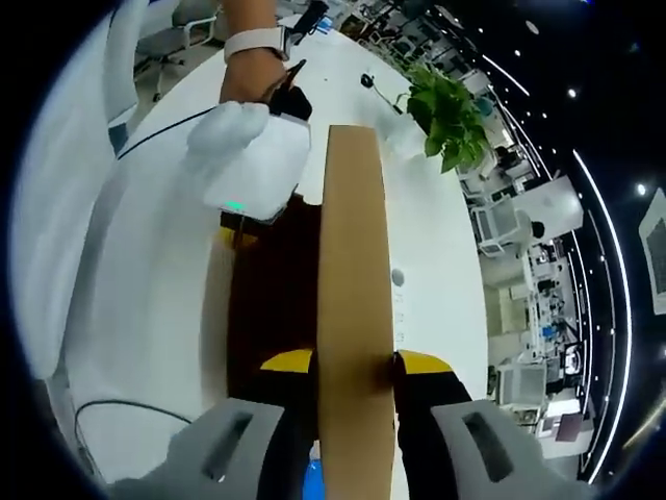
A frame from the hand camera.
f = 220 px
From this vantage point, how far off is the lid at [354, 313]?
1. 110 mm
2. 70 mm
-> 1
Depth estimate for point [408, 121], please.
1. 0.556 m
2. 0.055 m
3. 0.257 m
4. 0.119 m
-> 1
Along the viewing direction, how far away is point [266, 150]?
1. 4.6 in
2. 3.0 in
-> 1
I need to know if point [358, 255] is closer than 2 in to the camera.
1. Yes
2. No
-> 2
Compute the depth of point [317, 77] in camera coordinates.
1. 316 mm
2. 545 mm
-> 2
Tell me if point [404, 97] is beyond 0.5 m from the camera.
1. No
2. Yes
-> 2
